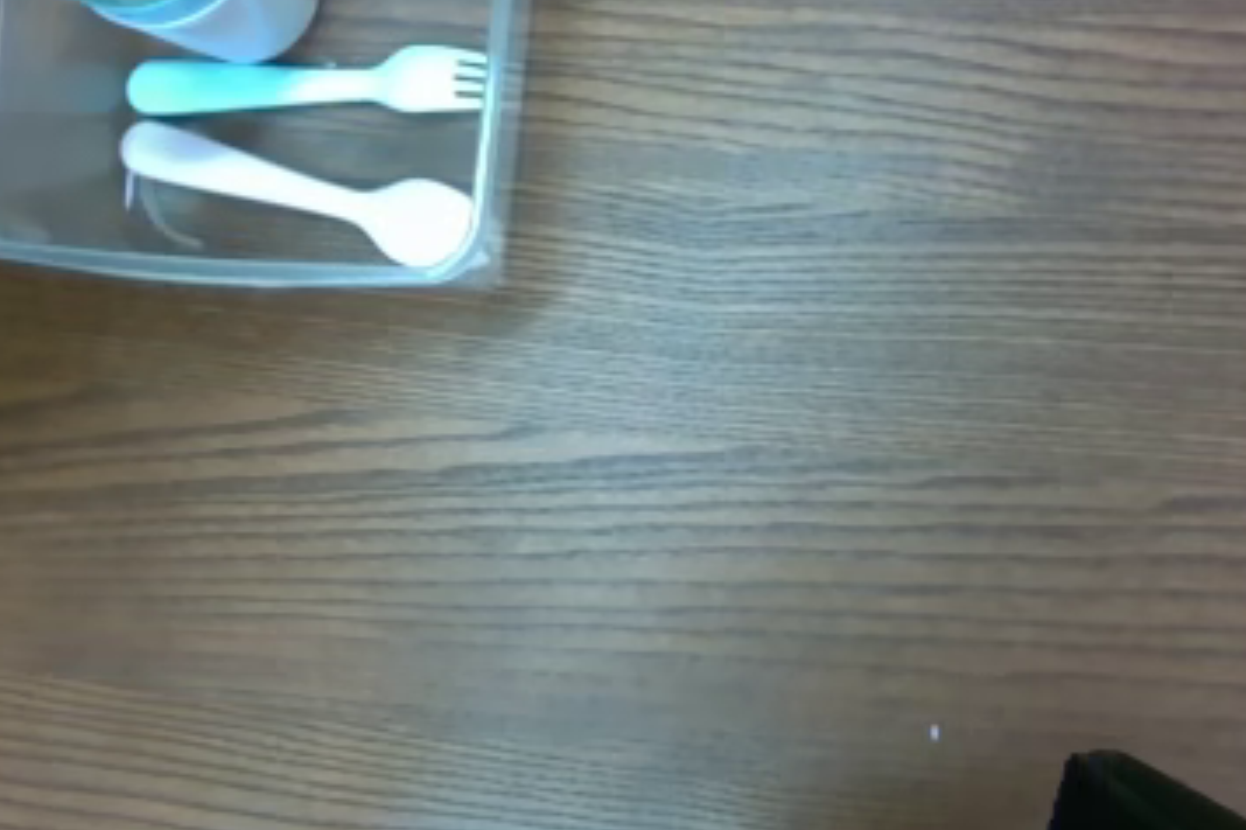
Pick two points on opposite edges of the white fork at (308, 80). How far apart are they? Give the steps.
True span ≈ 14.5 cm
Opposite edges: (131, 82), (488, 78)
Apparent span = √((488 − 131)² + (82 − 78)²) = 357 px
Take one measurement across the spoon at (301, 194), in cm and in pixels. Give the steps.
True span ≈ 14.5 cm
Opposite edges: (124, 150), (471, 236)
Apparent span = √((471 − 124)² + (236 − 150)²) = 357 px
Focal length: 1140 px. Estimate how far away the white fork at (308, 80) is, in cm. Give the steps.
Depth = focal length × true span ÷ apparent span = 1140 × 14.5 ÷ 357 = 46.3 cm
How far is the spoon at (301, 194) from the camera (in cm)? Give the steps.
Depth = focal length × true span ÷ apparent span = 1140 × 14.5 ÷ 357 = 46.3 cm
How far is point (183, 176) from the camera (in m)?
0.45
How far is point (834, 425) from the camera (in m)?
0.41
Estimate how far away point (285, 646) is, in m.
0.44
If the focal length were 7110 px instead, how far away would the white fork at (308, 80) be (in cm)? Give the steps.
Depth = focal length × true span ÷ apparent span = 7110 × 14.5 ÷ 357 = 288.8 cm
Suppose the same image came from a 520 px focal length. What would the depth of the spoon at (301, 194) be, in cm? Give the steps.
Depth = focal length × true span ÷ apparent span = 520 × 14.5 ÷ 357 = 21.1 cm
